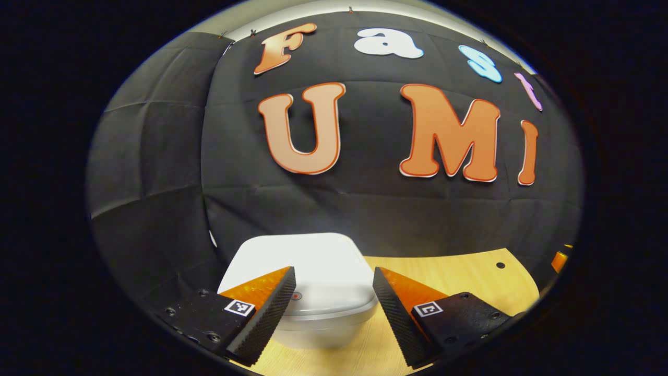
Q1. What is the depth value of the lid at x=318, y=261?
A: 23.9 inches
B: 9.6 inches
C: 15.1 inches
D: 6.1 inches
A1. B

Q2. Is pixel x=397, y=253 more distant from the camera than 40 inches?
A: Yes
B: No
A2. B

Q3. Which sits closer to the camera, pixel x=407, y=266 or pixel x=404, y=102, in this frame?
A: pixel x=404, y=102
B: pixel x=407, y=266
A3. A

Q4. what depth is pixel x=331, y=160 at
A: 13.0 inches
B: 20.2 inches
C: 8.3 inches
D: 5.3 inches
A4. B

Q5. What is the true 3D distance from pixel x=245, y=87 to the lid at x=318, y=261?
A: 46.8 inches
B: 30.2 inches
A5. B

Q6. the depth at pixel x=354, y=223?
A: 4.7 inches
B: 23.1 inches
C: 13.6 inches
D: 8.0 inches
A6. B

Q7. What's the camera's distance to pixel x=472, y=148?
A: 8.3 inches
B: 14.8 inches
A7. B

